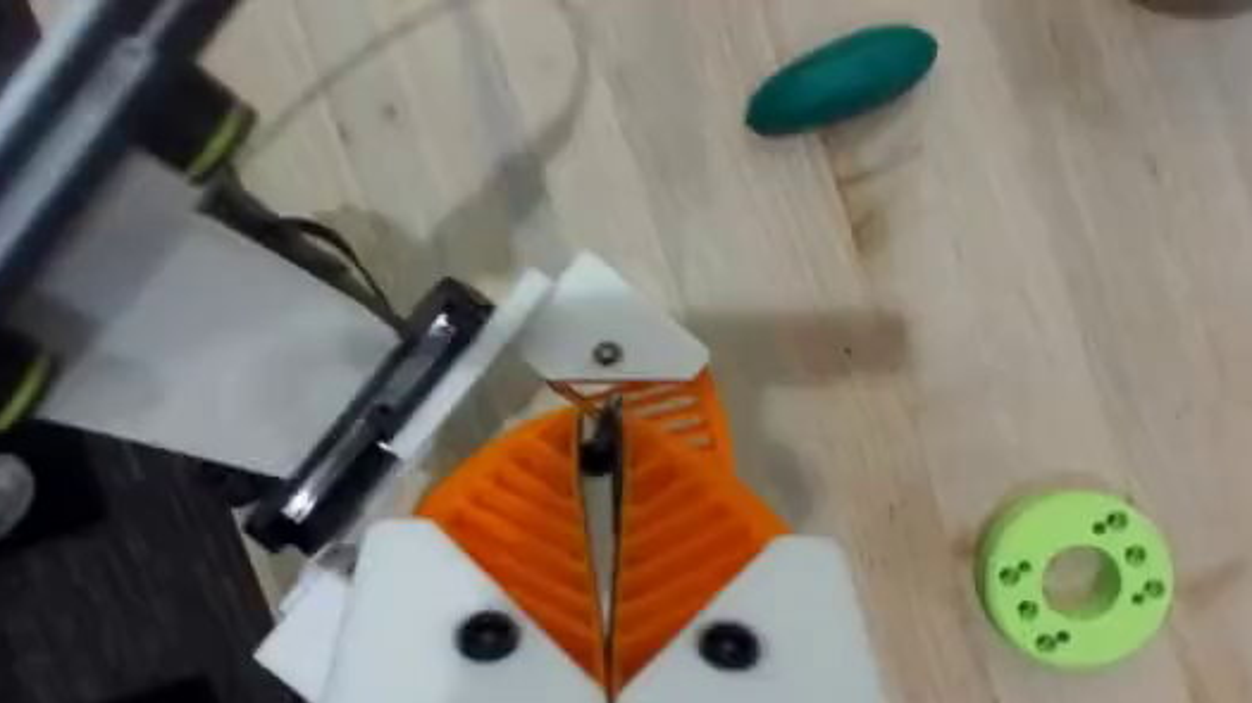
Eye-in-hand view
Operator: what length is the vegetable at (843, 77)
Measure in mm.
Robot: Measured end to end, the vegetable at (843, 77) is approximately 93 millimetres.
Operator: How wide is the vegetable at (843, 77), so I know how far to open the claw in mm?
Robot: The vegetable at (843, 77) measures 35 millimetres across.
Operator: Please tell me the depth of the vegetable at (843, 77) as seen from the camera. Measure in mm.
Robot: The vegetable at (843, 77) is at a depth of 401 millimetres.
